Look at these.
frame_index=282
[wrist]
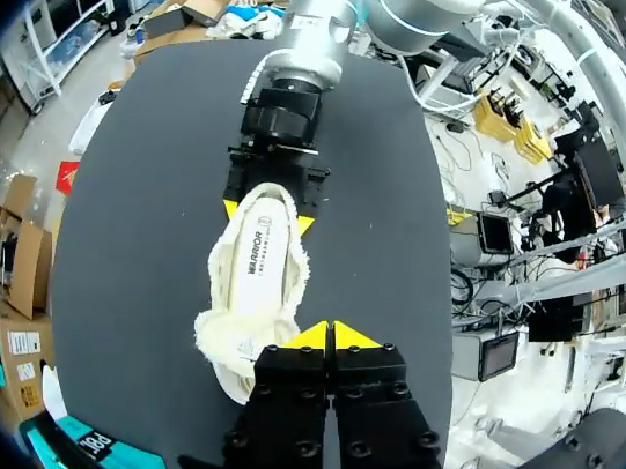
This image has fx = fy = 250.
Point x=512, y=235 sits 93.0cm from the camera.
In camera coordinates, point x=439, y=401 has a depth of 28.7cm.
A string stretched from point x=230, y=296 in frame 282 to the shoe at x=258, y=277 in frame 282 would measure 4.0cm.
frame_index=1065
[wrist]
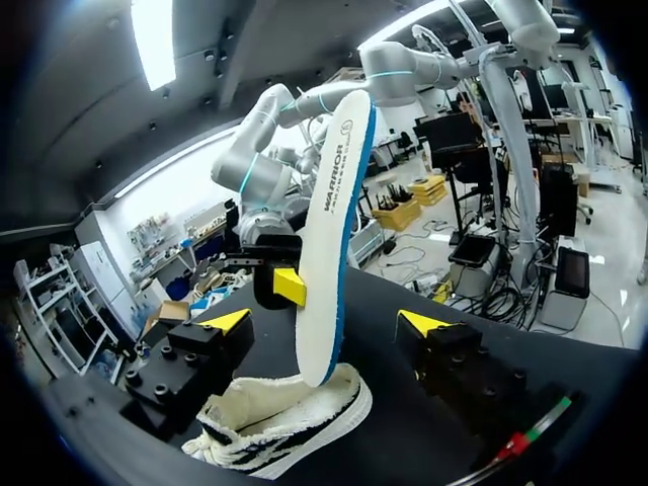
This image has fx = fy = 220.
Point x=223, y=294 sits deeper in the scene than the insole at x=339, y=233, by 95.8cm.
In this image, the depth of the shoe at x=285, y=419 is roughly 19.4cm.
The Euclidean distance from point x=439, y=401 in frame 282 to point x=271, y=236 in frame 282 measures 36.6cm.
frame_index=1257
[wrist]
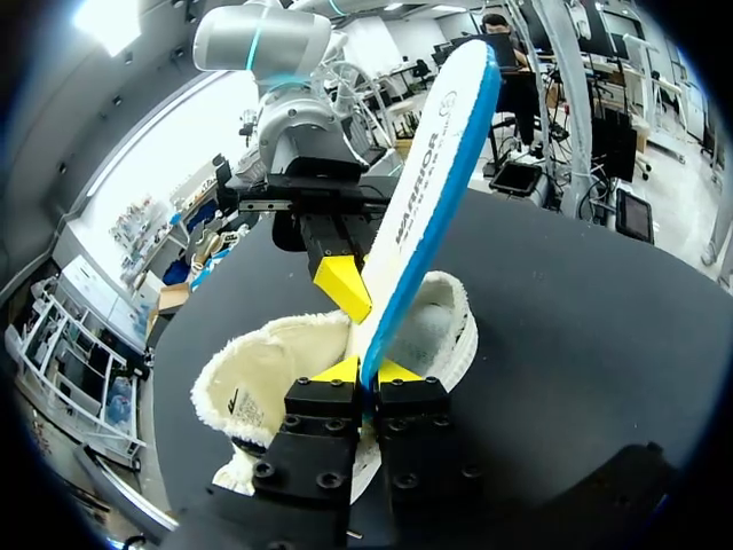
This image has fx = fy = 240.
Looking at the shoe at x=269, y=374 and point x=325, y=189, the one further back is point x=325, y=189.
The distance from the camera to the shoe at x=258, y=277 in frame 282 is 28.1cm.
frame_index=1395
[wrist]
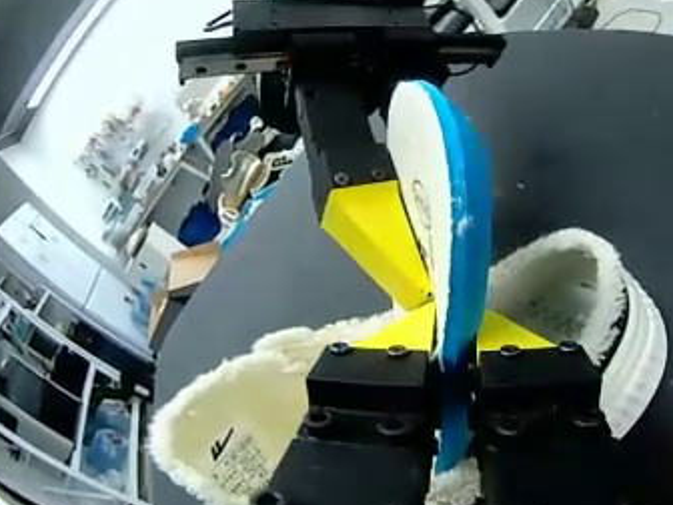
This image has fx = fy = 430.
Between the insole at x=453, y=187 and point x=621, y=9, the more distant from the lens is point x=621, y=9.
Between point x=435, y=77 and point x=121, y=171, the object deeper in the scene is point x=121, y=171.
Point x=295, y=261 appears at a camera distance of 44.0cm.
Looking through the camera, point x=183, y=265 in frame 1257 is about 322.1cm away.
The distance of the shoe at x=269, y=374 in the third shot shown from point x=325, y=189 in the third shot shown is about 13.4cm.
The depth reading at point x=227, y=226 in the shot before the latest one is 116.1cm.
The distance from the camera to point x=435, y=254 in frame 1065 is 160.7cm.
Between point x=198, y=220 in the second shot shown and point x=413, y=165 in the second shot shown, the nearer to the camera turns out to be point x=198, y=220 in the second shot shown.
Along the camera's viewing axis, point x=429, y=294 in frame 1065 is 124.1cm out.
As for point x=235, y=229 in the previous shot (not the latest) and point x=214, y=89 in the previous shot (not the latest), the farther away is point x=214, y=89 in the previous shot (not the latest).
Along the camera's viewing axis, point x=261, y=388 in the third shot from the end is 18.2cm out.
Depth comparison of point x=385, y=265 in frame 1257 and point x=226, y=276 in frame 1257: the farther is point x=226, y=276 in frame 1257.
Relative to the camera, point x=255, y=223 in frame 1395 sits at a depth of 62.5cm.
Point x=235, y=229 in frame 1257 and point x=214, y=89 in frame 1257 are 394.1cm apart.
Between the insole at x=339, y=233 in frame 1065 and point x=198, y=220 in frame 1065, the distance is 471.6cm.
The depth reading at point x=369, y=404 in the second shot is 18.5cm.
